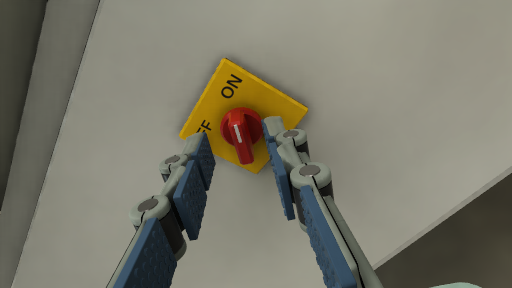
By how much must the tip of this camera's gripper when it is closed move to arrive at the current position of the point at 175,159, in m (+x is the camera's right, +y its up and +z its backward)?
(-0.031, -0.001, 0.020)

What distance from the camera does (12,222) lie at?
301 millimetres

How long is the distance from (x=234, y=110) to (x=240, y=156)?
3.2 centimetres

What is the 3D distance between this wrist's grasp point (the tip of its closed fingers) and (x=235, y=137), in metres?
0.020

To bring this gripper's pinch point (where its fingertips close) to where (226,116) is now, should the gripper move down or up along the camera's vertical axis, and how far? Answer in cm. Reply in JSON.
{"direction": "up", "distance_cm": 2.6}

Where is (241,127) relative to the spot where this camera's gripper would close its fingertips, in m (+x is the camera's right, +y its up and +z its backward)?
(0.002, 0.018, -0.013)

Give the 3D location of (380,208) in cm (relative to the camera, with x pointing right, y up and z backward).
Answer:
(11.9, -6.2, -27.5)

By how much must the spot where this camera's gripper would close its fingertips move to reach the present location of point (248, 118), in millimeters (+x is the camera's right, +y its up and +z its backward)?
(6, 25, -31)

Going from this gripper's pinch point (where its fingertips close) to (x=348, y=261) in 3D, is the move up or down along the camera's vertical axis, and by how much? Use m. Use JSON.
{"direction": "down", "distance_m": 0.022}

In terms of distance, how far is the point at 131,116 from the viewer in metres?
0.214

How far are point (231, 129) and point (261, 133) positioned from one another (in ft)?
0.103

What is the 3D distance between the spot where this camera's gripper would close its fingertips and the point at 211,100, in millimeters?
54

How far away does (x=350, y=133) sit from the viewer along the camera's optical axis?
8.95 inches

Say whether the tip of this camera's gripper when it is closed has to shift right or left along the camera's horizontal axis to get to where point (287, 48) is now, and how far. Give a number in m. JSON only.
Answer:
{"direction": "right", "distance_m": 0.032}

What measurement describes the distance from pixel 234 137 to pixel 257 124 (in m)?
0.025

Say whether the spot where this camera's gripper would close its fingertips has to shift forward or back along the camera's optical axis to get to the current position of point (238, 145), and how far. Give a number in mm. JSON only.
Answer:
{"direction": "forward", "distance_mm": 20}

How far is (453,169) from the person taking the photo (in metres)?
0.251

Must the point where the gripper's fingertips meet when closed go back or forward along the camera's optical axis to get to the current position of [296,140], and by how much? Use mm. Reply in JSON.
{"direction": "back", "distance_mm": 28}

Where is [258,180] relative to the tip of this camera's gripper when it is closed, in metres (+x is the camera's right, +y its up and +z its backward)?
(0.013, -0.025, -0.082)

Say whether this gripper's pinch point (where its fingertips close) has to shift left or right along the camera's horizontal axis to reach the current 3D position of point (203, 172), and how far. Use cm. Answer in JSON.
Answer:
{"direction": "left", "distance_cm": 1.8}
